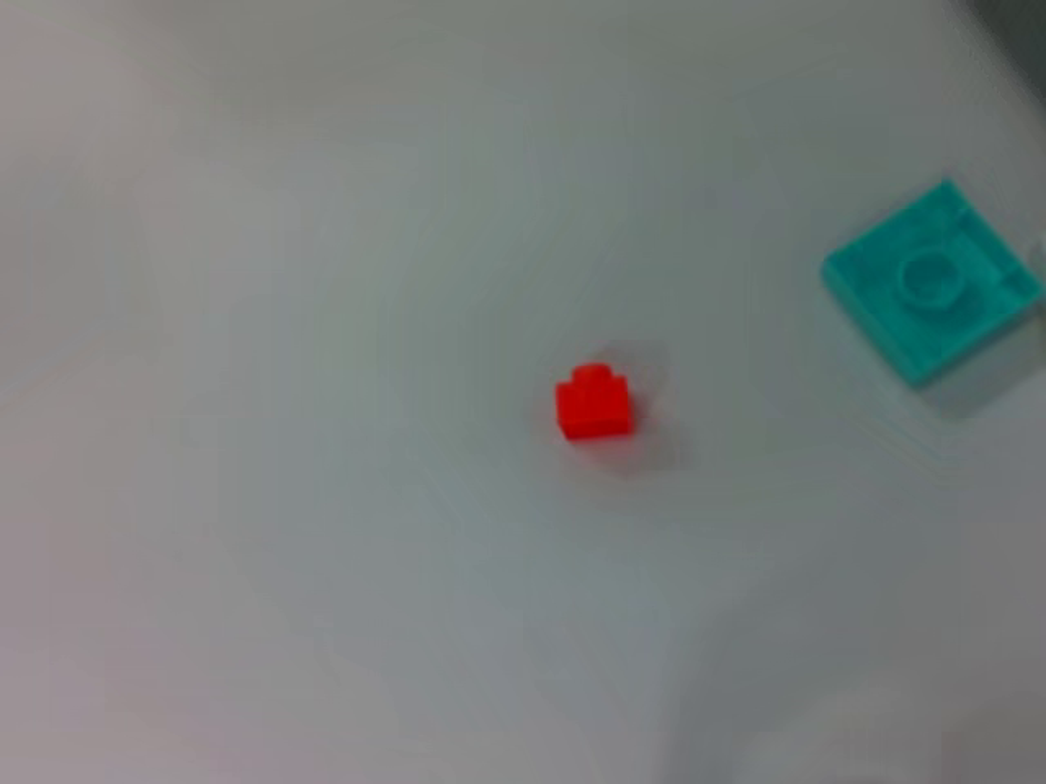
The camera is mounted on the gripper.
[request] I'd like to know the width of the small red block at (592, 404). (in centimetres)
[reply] About 1.7 centimetres.
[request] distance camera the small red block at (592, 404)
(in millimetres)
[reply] About 215 millimetres.
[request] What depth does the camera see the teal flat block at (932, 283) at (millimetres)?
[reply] About 215 millimetres.
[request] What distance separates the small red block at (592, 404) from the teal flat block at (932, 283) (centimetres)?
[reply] About 7.8 centimetres.
